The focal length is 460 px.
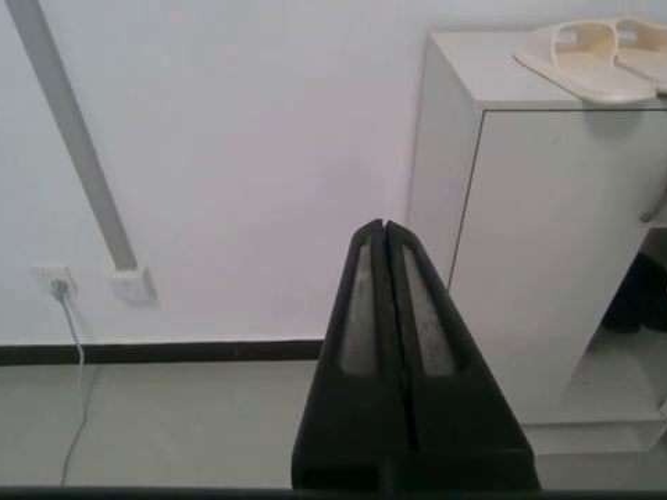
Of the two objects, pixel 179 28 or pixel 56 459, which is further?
pixel 56 459

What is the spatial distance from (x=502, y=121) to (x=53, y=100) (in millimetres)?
605

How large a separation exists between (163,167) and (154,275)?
223 mm

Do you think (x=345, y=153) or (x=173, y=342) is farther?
(x=173, y=342)

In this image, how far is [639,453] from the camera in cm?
85.5

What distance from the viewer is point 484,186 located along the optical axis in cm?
46.5

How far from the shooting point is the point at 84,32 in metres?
0.613

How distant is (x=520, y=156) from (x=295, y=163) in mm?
370

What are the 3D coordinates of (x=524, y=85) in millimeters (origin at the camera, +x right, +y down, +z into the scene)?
(188, -162, 438)

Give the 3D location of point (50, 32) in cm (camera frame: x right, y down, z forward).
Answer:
(-37.6, -29.0, 61.4)

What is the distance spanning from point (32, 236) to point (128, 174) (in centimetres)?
22.3

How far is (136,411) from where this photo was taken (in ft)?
2.957

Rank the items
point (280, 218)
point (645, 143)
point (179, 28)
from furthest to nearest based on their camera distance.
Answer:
point (280, 218) > point (179, 28) > point (645, 143)

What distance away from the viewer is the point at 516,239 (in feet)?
1.686

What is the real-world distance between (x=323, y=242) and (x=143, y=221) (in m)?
0.304

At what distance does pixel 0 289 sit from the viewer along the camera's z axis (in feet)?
2.787

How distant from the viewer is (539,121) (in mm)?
426

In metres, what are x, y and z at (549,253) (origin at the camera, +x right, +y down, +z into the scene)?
(0.259, 0.004, 0.532)

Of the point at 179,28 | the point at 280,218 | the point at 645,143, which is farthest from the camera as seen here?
the point at 280,218

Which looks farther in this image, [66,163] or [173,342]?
[173,342]

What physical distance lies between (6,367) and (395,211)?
2.879 ft

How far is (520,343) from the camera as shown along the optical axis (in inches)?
24.92

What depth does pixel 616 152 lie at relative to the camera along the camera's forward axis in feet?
1.490
